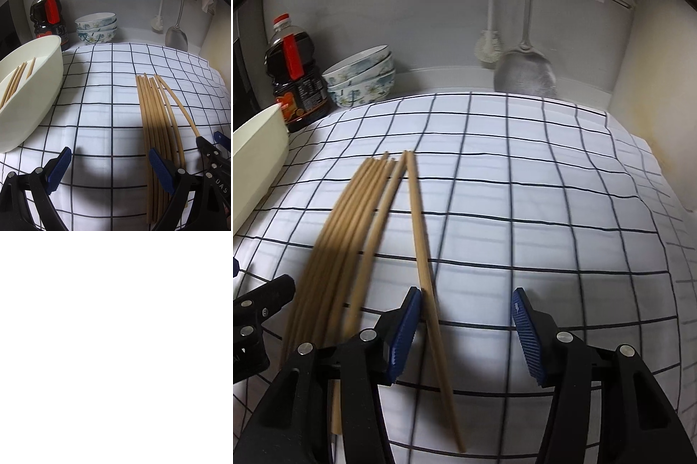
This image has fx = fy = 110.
Query: What distance separates the woven checked cloth at (103, 92) from the camera?
Result: approximately 17.9 cm
Query: Is distance camera to the smooth plastic tub at (39, 107) smaller than 8 cm? Reply YES or NO.
Result: NO
Query: Could you figure out which of pixel (75, 176) and the brushed-metal spatula at (176, 37) is farther away?
Result: the brushed-metal spatula at (176, 37)
Query: As seen in the photo, which lies farther from the camera: pixel (27, 63) or pixel (149, 118)?
Result: pixel (27, 63)
Query: I need to know if pixel (21, 87) is closer than 14 cm to the camera. Reply YES or NO.
Result: YES
Query: Is the gap between the camera and pixel (172, 162) smaller than 4.3 cm? Reply YES or NO.
Result: NO
Query: distance from camera to pixel (59, 108)?
Result: approximately 16.0 cm
Query: Estimate how far the brushed-metal spatula at (176, 37) lies from the woven checked cloth at (103, 92) in the physical scene.
Result: approximately 30.5 cm
